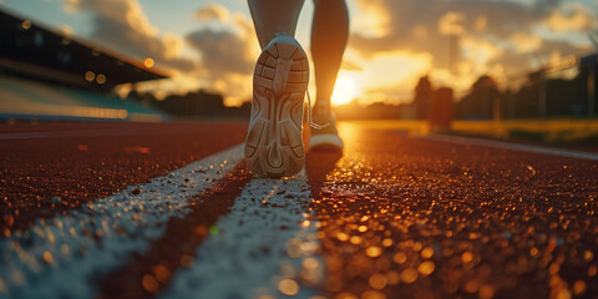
the white sneaker located at (278, 110) real width (meters) = 0.092
length estimate for the white sneaker located at (278, 110) (meters) = 0.260
